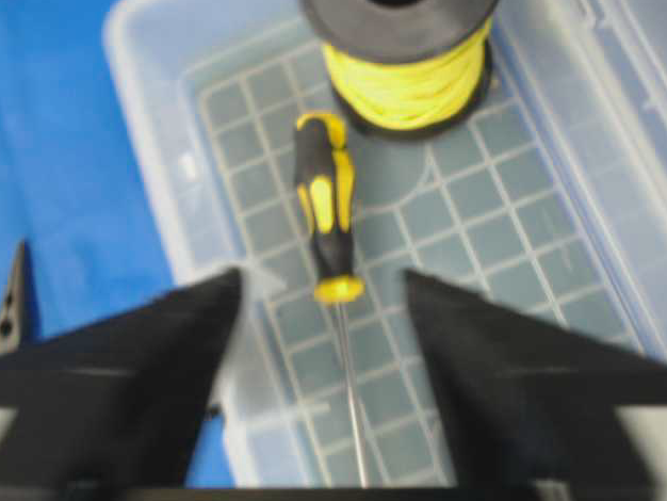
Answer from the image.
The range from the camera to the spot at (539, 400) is 0.08 metres.
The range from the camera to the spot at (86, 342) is 0.10 metres.
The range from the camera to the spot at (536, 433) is 0.08 metres.
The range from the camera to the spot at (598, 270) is 0.31 metres.
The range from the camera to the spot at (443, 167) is 0.33 metres.
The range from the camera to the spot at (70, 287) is 0.36 metres.
